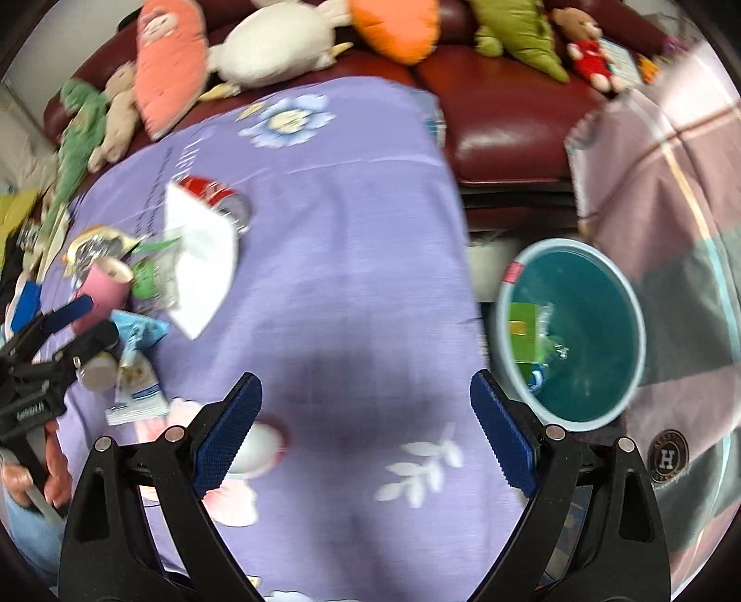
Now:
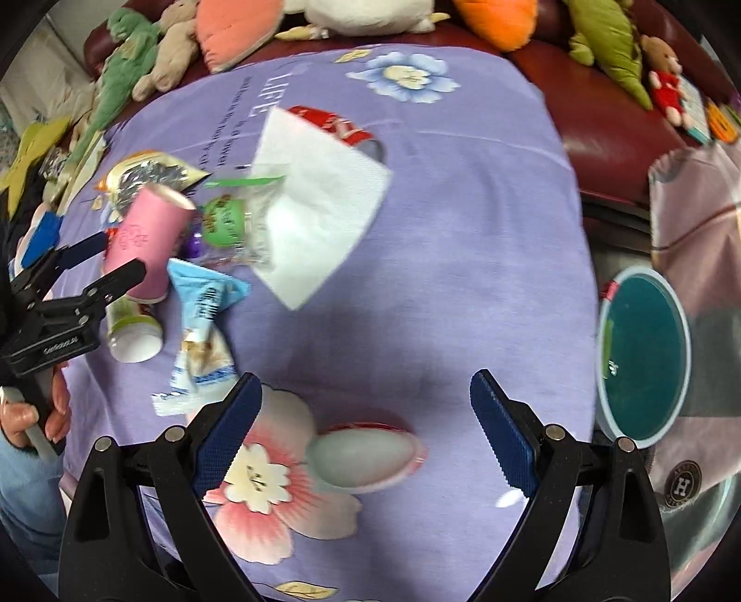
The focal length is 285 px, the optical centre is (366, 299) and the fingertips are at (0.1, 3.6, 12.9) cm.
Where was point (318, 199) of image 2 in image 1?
[201, 251]
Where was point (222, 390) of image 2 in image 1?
[152, 403]
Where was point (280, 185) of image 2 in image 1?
[179, 244]
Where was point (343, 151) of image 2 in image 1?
[204, 213]
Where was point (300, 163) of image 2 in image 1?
[188, 225]
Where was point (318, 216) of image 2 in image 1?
[203, 263]
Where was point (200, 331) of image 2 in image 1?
[129, 358]
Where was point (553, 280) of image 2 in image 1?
[406, 276]
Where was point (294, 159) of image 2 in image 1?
[184, 222]
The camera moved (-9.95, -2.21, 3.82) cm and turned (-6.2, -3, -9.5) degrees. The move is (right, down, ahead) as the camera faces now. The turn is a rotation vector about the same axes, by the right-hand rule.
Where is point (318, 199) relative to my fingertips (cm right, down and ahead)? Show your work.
Match in image 1: (201, 251)
Lens distortion: too large to triangulate
Depth ≈ 20.8 cm
Right of the camera ≈ -3.7 cm
Down from the camera ≈ -7.6 cm
From the fingertips = (right, down, depth) − fingertips = (-3.7, -7.6, 20.8) − (0.1, 3.6, 12.9) = (-3.8, -11.2, 7.9) cm
If I closed now, would that point be between the fingertips? no
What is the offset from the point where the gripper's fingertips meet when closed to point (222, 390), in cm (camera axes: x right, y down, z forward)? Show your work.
Match in image 1: (152, 403)
Lens distortion: too large to triangulate
Depth ≈ 17.9 cm
Right of the camera ≈ -10.3 cm
Down from the camera ≈ 6.6 cm
From the fingertips = (right, down, depth) − fingertips = (-10.3, 6.6, 17.9) − (0.1, 3.6, 12.9) = (-10.4, 3.0, 5.0) cm
If I closed now, would that point be between the fingertips? no
